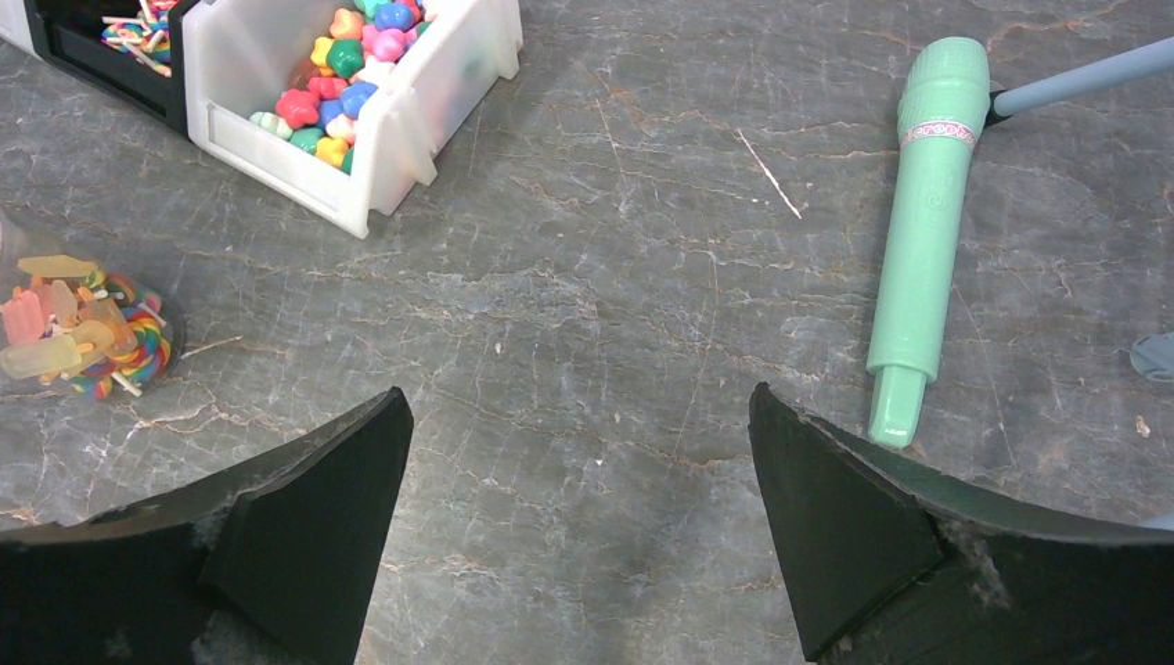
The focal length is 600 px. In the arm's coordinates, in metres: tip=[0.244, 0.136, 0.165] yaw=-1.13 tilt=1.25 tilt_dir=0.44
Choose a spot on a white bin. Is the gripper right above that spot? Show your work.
White bin: at (416, 125)
Spot straight below the gripper: (584, 481)
Offset right in the picture ≈ -0.085 m
Offset up in the picture ≈ 0.172 m
Picture right, in the arm's axes = (cos(yaw), sin(yaw)) = (cos(-1.13), sin(-1.13)) = (0.427, -0.904)
Picture up, in the arm's axes = (-sin(yaw), cos(yaw)) = (0.904, 0.427)
Move = offset right × picture right + offset up × picture up = -0.085 × (0.427, -0.904) + 0.172 × (0.904, 0.427) = (0.119, 0.150) m
Target = tip + move = (0.244, 0.136) + (0.119, 0.150) = (0.363, 0.286) m
Distance to move = √(0.119² + 0.150²) = 0.191 m
Lined up (within 0.02 m)? 0.191 ≥ 0.02, so no
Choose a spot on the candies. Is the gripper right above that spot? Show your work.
Candies: at (339, 71)
Spot straight below the gripper: (584, 481)
Offset right in the picture ≈ -0.143 m
Offset up in the picture ≈ 0.233 m
Picture right, in the arm's axes = (cos(yaw), sin(yaw)) = (cos(-1.13), sin(-1.13)) = (0.427, -0.904)
Picture up, in the arm's axes = (-sin(yaw), cos(yaw)) = (0.904, 0.427)
Move = offset right × picture right + offset up × picture up = -0.143 × (0.427, -0.904) + 0.233 × (0.904, 0.427) = (0.150, 0.229) m
Target = tip + move = (0.244, 0.136) + (0.150, 0.229) = (0.394, 0.365) m
Distance to move = √(0.150² + 0.229²) = 0.274 m
Lined up (within 0.02 m)? 0.274 ≥ 0.02, so no
